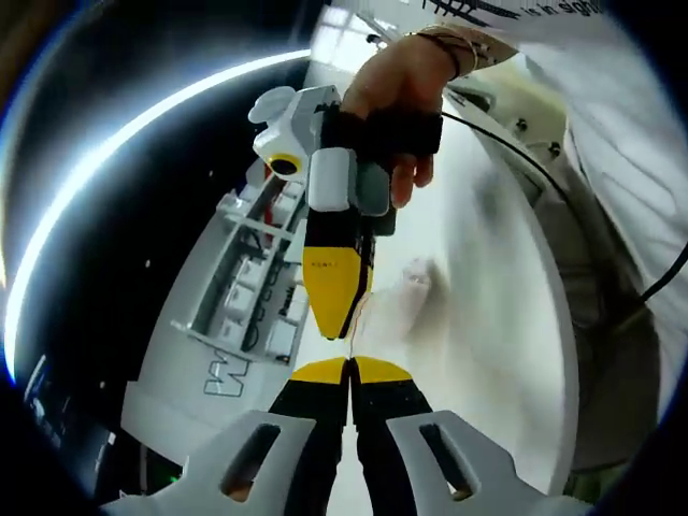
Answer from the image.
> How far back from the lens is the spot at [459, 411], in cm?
11.8 centimeters
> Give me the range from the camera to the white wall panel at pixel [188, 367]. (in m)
2.096 meters
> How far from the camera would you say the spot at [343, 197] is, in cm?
11.3 centimeters
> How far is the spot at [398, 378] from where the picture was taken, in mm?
86 millimeters
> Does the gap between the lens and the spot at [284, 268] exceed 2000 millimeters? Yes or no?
yes
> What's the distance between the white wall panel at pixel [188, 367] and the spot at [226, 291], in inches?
46.3 inches
